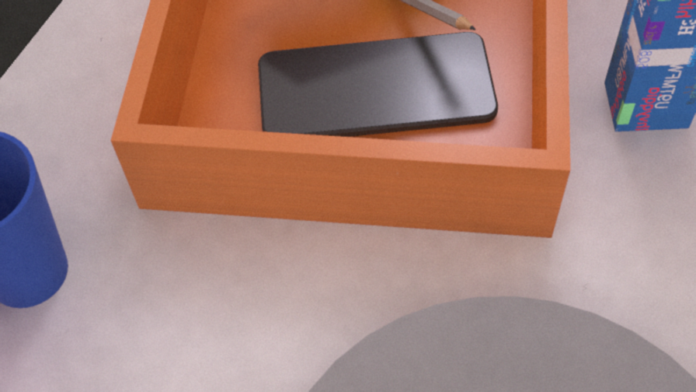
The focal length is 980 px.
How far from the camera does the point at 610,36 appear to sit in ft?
2.254

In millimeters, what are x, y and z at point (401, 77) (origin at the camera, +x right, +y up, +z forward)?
(36, 80, 660)

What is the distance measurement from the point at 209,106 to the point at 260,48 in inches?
2.36

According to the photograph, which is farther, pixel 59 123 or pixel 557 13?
pixel 59 123

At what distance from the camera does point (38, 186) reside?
52.7cm

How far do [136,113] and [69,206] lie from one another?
9.6 centimetres

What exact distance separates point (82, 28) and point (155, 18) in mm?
123

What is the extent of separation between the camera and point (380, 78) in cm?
66.1

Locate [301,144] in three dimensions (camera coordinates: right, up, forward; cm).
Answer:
(-2.6, 2.9, 55.6)

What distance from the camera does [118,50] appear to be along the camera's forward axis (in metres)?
0.697

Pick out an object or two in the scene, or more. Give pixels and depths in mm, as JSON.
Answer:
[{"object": "phone", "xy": [377, 86], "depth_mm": 657}]

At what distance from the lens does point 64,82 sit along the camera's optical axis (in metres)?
0.684

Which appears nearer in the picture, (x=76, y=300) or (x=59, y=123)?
(x=76, y=300)

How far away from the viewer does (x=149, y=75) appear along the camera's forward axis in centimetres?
58.7

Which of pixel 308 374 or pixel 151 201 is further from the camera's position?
pixel 151 201

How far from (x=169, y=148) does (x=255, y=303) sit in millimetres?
106

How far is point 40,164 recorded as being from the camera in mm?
647

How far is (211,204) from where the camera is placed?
2.006ft
